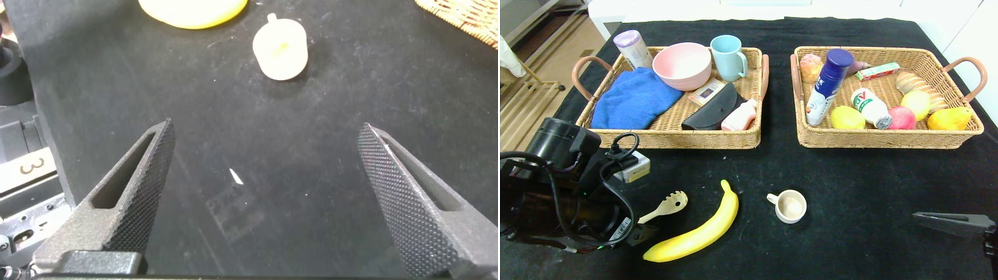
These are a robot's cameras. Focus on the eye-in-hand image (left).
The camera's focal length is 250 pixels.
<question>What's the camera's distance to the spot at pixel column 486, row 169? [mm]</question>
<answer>approximately 206 millimeters</answer>
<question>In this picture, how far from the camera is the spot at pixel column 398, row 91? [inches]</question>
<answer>approximately 9.7 inches</answer>
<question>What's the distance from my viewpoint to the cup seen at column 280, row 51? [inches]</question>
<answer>approximately 10.4 inches</answer>
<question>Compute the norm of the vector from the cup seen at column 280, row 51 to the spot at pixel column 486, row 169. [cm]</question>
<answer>approximately 20.9 centimeters</answer>
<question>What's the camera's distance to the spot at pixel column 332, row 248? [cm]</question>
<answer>approximately 22.1 centimeters</answer>
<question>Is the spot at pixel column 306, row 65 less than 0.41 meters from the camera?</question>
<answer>yep</answer>
